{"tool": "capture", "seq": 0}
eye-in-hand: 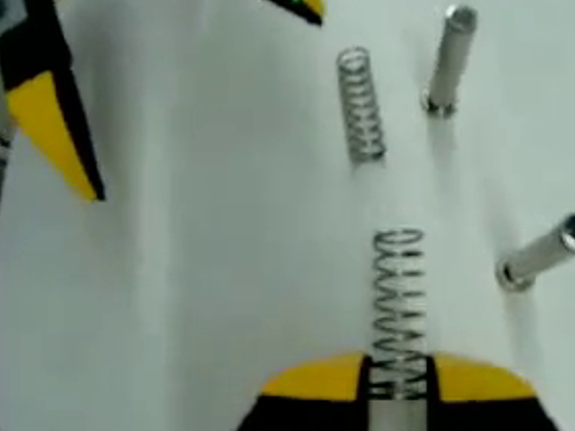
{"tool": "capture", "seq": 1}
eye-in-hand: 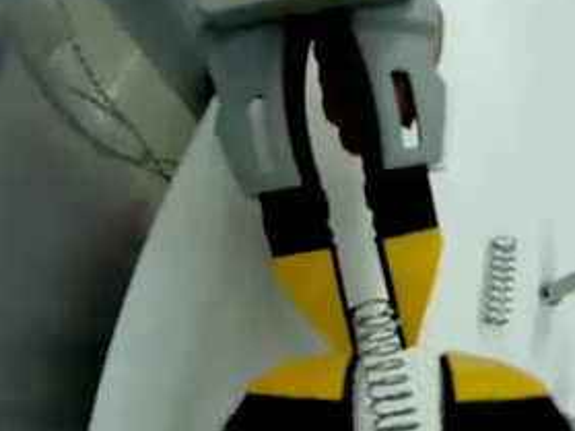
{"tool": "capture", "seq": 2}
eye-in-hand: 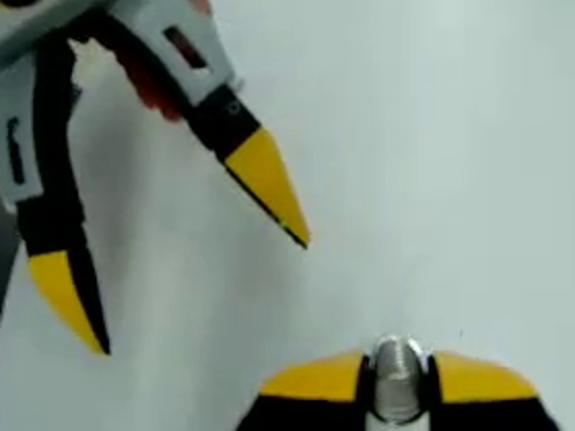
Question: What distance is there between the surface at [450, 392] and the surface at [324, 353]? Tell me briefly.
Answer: Around 13.8 cm, point to point.

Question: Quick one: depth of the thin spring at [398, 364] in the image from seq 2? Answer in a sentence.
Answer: The thin spring at [398, 364] in the image from seq 2 sits about 11.7 cm away.

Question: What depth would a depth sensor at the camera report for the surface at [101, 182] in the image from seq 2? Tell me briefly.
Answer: Approximately 25.8 cm.

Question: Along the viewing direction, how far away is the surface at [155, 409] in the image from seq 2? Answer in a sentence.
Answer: It's about 21.4 cm away.

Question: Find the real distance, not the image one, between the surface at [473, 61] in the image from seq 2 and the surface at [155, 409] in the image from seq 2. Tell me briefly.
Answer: Estimated: 29.4 cm.

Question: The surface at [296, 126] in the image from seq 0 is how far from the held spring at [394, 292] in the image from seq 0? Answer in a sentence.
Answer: I'd say 8.3 cm.

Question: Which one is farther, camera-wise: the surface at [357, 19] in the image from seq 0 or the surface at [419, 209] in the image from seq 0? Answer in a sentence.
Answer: The surface at [357, 19] in the image from seq 0 is more distant.

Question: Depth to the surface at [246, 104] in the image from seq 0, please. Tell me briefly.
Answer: Maybe 19.8 cm.

